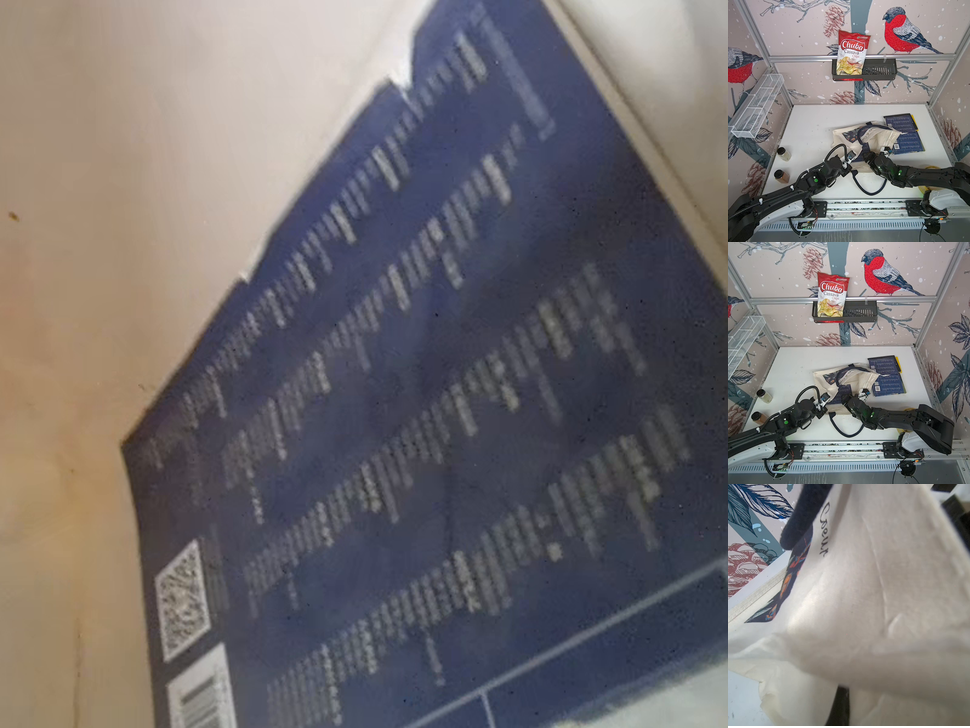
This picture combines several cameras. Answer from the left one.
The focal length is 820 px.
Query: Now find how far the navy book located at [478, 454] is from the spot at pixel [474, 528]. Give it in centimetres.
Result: 1.3 centimetres.
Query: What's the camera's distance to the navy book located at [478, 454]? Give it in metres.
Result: 0.151 metres.
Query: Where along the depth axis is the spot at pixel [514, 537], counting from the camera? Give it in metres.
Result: 0.145 metres.
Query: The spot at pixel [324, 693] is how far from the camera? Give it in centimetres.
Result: 17.1 centimetres.
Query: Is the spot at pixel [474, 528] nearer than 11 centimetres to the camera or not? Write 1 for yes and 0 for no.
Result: 0
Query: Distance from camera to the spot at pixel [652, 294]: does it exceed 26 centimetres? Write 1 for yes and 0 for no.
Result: 0
